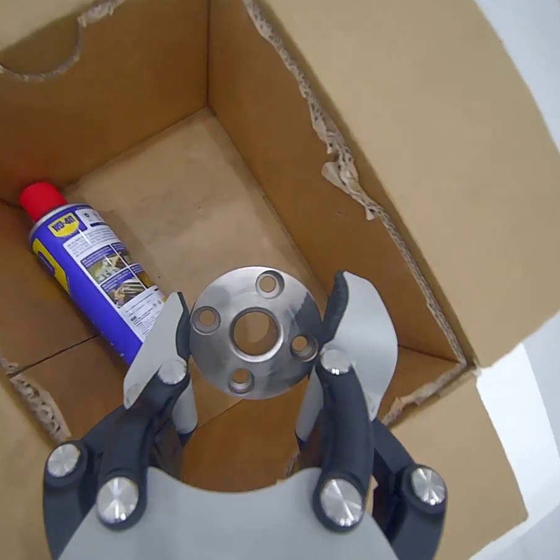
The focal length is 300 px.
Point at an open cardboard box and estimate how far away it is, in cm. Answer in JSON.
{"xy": [290, 104], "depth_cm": 18.1}
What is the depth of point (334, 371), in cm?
7.7
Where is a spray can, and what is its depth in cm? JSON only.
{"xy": [92, 271], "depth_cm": 24.1}
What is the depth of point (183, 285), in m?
0.313
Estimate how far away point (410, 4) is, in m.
0.166
